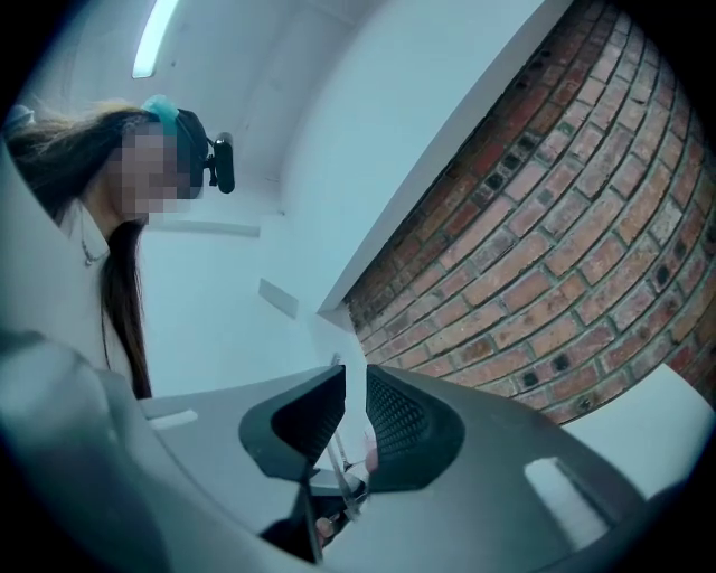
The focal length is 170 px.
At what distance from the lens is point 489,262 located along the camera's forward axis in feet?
1.127

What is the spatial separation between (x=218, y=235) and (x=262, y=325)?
0.665m

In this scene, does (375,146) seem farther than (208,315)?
No

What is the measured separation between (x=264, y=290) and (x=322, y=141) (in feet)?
2.686

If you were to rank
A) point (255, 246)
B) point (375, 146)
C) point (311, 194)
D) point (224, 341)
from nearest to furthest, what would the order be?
point (375, 146), point (224, 341), point (311, 194), point (255, 246)

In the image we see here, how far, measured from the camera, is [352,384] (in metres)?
0.622

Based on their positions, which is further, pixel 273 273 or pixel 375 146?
pixel 273 273

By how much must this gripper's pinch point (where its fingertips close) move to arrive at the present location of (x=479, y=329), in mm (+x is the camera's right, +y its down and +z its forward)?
(303, 58, 249)

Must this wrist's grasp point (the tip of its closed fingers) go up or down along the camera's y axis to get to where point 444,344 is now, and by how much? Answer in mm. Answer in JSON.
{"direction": "down", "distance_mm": 114}

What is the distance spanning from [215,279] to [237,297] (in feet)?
0.541

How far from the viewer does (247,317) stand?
2.120 feet

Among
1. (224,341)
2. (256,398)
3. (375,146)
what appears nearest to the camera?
(256,398)

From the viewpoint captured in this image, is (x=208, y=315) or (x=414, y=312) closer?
(x=414, y=312)

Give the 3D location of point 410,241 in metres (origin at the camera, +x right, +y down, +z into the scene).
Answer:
(0.169, -0.142, 0.533)

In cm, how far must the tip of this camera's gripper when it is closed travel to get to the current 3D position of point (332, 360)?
62.0

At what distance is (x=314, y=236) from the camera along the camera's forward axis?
73.3cm

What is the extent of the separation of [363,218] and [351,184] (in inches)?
6.05

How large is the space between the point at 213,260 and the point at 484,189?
116.6cm

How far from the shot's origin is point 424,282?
1.606 ft

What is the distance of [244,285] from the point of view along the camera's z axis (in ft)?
2.372

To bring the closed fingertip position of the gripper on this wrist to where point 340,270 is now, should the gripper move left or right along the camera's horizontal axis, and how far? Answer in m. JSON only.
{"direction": "left", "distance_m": 0.055}

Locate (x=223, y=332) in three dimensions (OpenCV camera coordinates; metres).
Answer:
(-0.549, 0.198, 0.564)

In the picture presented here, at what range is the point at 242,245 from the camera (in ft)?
2.803

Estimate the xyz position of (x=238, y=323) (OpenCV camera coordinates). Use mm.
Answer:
(-502, 167, 612)

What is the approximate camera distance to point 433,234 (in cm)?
46.6

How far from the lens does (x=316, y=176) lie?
75.1 cm

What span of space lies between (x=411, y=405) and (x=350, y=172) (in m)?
0.641
